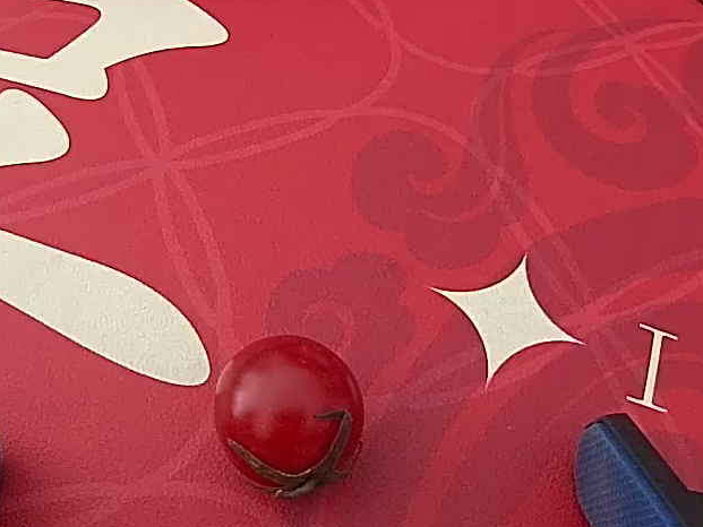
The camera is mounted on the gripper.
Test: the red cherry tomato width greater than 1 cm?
Yes.

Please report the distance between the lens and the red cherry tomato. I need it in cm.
The camera is 10.0 cm from the red cherry tomato.

